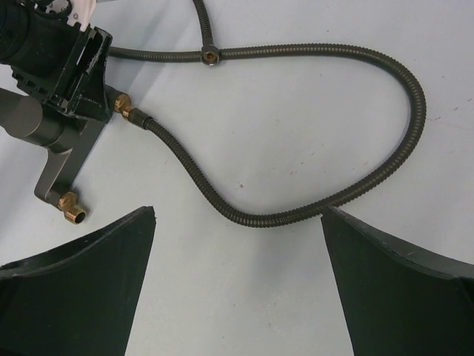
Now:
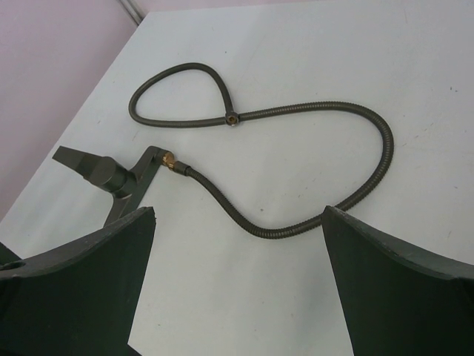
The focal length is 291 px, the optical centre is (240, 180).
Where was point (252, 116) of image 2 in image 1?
[238, 54]
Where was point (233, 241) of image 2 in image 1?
[203, 223]
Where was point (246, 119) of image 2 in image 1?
[230, 57]
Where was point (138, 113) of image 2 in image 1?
hidden
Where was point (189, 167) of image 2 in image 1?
[150, 118]
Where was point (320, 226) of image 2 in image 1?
[315, 218]
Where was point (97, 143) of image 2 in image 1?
hidden
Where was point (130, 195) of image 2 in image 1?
[71, 150]
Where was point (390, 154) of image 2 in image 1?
[419, 130]
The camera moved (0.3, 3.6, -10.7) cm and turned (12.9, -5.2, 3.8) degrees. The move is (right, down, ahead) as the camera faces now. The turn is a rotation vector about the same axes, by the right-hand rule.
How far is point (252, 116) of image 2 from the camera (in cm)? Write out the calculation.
Same point in image 1: (238, 54)
Lens distortion: small
Corrected for the turn = (238, 54) rotated by (-12.9, 5.2, -3.8) degrees = (258, 125)
Parallax in y = 125 - 116 = 9 px, too small to triangulate
Depth ~ 50.0 cm
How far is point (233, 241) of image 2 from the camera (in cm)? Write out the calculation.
Same point in image 1: (203, 223)
Lens distortion: small
Corrected for the turn = (203, 223) rotated by (-12.9, 5.2, -3.8) degrees = (234, 295)
Parallax in y = 295 - 241 = 54 px
Pixels from centre = 295 - 180 = 115 px
Depth = (focal length * move down - pixels from centre * move ahead) / parallax = (291 * 3.6 - 115 * (-10.7)) / 54 = (1047.6 - (-1230.5)) / 54 = 2278.1 / 54 = 42.2 cm
